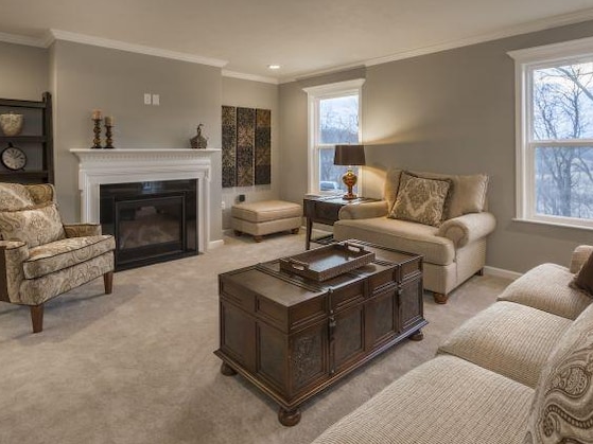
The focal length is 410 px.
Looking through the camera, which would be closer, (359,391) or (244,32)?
(359,391)

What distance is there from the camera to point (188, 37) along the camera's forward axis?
405 cm

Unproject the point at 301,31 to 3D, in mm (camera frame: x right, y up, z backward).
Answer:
(50, 1789, -3830)

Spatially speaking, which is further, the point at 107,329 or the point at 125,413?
the point at 107,329

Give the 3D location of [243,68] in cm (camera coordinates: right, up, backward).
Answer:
(-70, 204, -544)

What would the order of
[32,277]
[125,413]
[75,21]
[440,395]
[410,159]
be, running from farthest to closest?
[410,159] > [75,21] > [32,277] > [125,413] > [440,395]

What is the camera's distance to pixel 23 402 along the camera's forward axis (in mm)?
2001

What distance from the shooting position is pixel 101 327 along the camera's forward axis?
2864 millimetres

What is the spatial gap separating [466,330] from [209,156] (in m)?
3.95

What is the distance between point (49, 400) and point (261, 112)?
15.8 ft

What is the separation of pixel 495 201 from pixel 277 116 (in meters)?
3.55

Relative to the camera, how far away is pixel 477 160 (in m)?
4.09

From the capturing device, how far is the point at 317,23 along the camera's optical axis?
11.9 feet

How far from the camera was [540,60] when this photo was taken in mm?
3613

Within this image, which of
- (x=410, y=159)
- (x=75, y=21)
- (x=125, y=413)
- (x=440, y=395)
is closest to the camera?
(x=440, y=395)

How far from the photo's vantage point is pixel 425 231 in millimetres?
3580

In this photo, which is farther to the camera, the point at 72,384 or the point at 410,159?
the point at 410,159

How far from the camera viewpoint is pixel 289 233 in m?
6.05

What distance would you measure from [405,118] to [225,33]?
217 centimetres

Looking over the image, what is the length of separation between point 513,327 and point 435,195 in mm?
2352

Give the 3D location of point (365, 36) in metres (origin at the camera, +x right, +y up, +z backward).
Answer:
(0.67, 1.81, -3.99)

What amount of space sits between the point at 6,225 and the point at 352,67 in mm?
4087

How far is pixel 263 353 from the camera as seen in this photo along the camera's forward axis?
6.44ft
